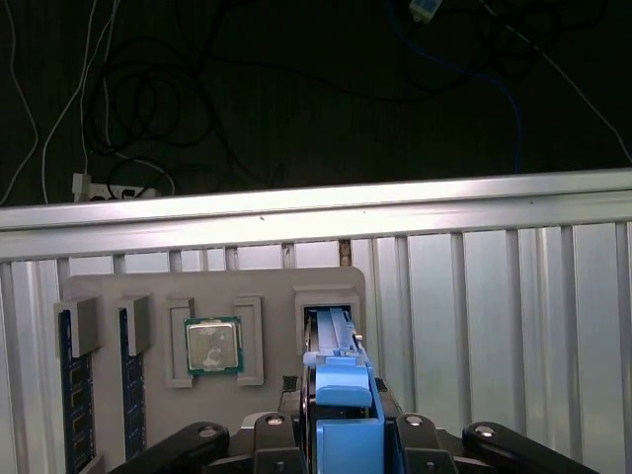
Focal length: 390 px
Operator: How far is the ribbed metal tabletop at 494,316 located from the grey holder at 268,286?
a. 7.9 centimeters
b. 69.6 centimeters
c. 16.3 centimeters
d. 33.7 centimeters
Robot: c.
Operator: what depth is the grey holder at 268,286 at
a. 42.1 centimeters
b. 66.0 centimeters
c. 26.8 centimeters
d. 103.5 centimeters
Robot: c.
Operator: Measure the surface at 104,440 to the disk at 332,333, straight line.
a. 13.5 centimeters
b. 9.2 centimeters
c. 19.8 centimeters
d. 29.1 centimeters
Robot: c.
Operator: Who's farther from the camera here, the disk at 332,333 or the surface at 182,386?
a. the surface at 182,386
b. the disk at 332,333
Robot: a.
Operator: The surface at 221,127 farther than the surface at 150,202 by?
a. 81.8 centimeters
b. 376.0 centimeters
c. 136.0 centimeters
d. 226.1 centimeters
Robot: a.
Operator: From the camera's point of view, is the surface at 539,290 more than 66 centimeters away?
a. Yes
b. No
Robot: b.
